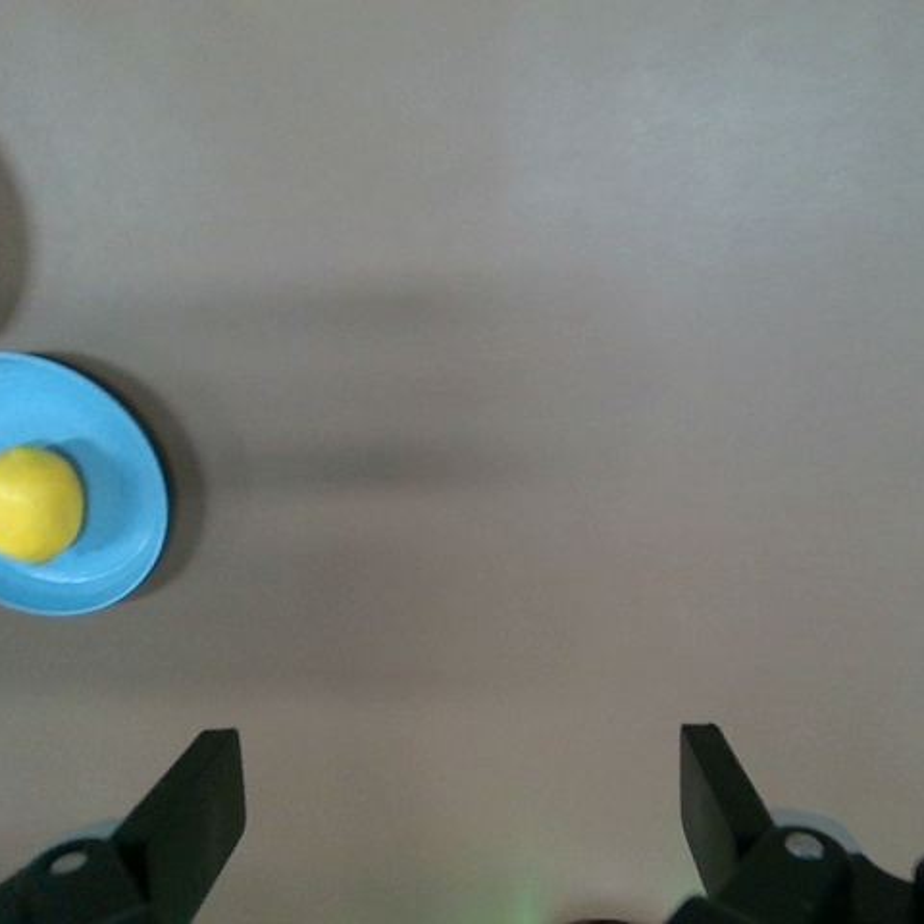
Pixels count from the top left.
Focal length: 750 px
1. Is the lemon at (27, 495) less than 30 inches from the gripper's fingertips? (yes/no)
Yes.
